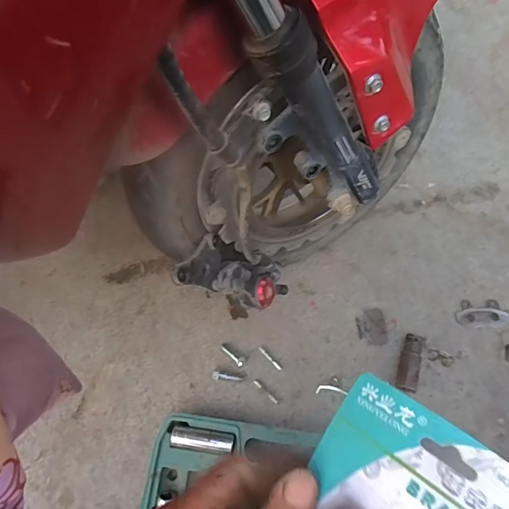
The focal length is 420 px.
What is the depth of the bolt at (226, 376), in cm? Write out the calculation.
Edge pixels: (212, 375), (243, 377)
Actual span ≈ 4.4 cm
Span in pixels = sqrt((243 - 212)^2 + (377 - 375)^2) = 31 px
Depth = focal length * actual span / span in pixels = 420 * 4.4 / 31 = 59.6 cm
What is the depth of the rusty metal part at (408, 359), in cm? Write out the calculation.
Edge pixels: (414, 334), (405, 391)
Actual span ≈ 8.1 cm
Span in pixels = sqrt((414 - 405)^2 + (391 - 334)^2) = 58 px
Depth = focal length * actual span / span in pixels = 420 * 8.1 / 58 = 58.7 cm
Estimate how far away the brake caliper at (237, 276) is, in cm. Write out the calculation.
Edge pixels: (199, 243), (285, 295)
Actual span ≈ 11.8 cm
Span in pixels = sqrt((285 - 199)^2 + (295 - 243)^2) = 100 px
Depth = focal length * actual span / span in pixels = 420 * 11.8 / 100 = 49.6 cm
